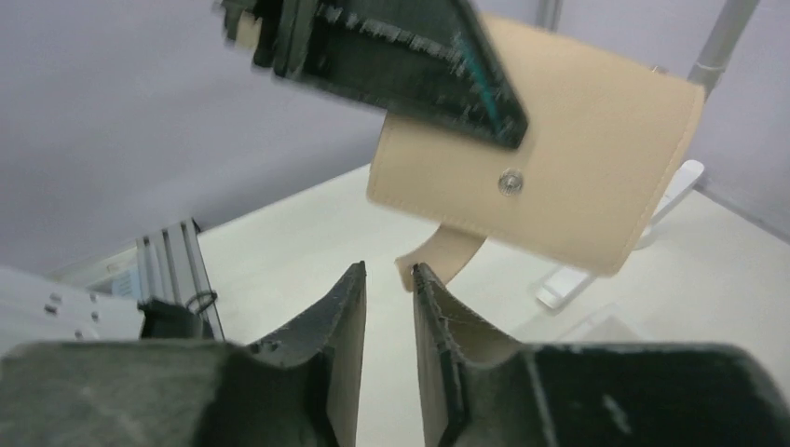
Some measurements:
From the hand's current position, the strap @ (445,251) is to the right.
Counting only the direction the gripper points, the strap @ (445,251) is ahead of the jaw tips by 1.8 centimetres.
